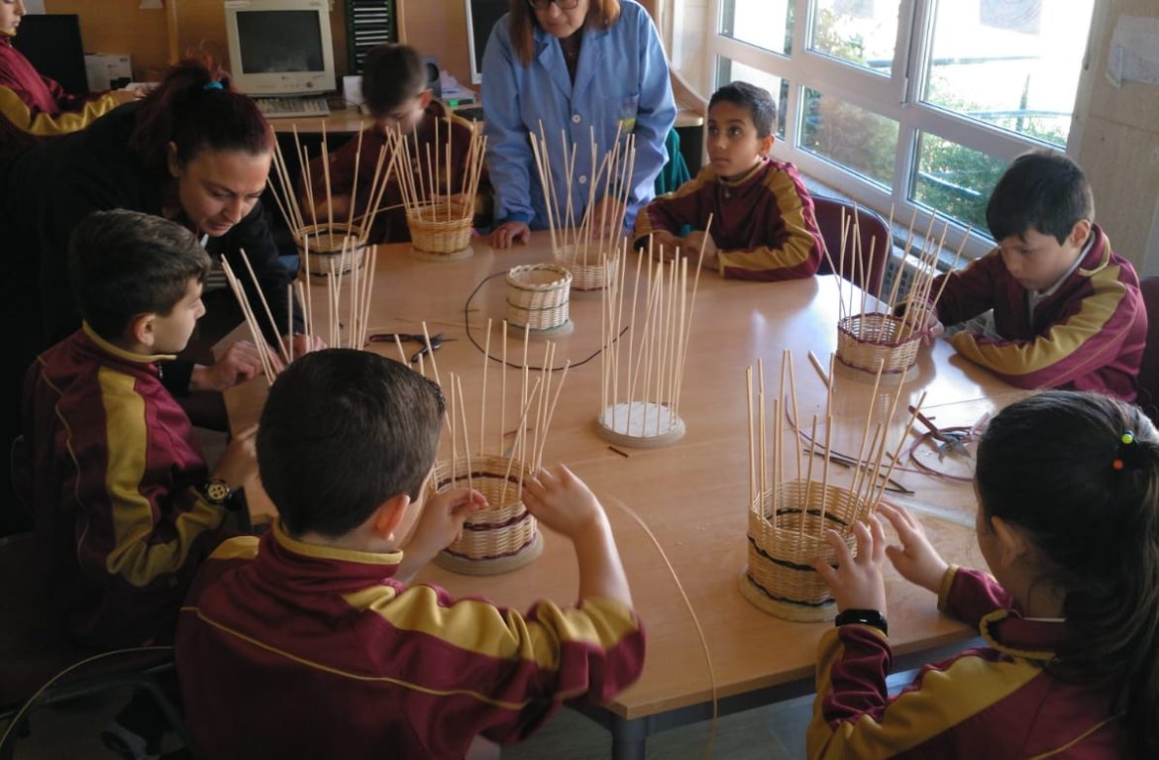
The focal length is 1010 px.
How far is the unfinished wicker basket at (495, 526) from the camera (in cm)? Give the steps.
Opposite edges: (488, 455), (488, 575)
True size across the view ≈ 16.4 cm
Size in the image = 575 − 455 = 120 px
Distance = focal length × true size ÷ size in the image = 1010 × 16.4 ÷ 120 = 138.0 cm
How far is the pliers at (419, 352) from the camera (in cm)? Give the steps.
Opposite edges: (366, 340), (444, 341)
True size across the view ≈ 16.4 cm
Size in the image = √((444 − 366)² + (341 − 340)²) = 78 px
Distance = focal length × true size ÷ size in the image = 1010 × 16.4 ÷ 78 = 212.4 cm
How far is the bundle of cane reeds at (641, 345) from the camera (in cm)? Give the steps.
Opposite edges: (654, 244), (635, 447)
True size across the view ≈ 36.9 cm
Size in the image = √((654 − 635)² + (447 − 244)²) = 204 px
Distance = focal length × true size ÷ size in the image = 1010 × 36.9 ÷ 204 = 182.7 cm
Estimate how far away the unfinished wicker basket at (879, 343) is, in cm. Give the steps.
Opposite edges: (836, 343), (921, 343)
True size across the view ≈ 16.3 cm
Size in the image = 921 − 836 = 85 px
Distance = focal length × true size ÷ size in the image = 1010 × 16.3 ÷ 85 = 193.7 cm
